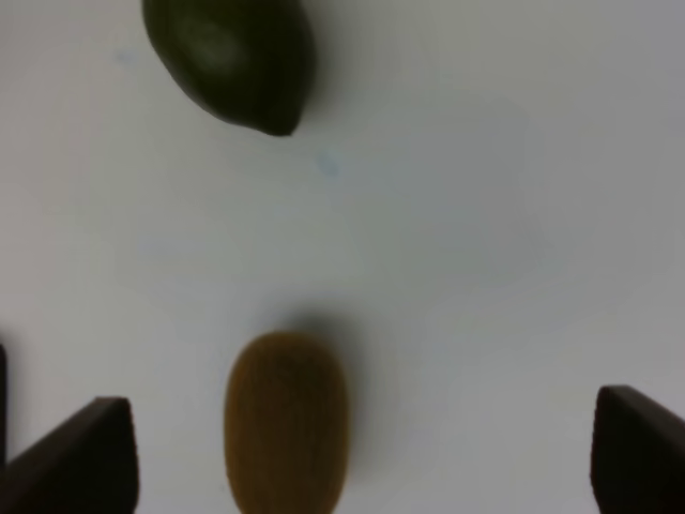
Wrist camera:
### Reading the picture upward from its lower edge, which comes last, the green fruit at pixel [239, 56] or the brown kiwi?
the green fruit

### In normalised coordinates running from -1 at the right edge to +1 at the left edge, is the green fruit at pixel [239, 56]'s horizontal coordinate positive or negative?
positive

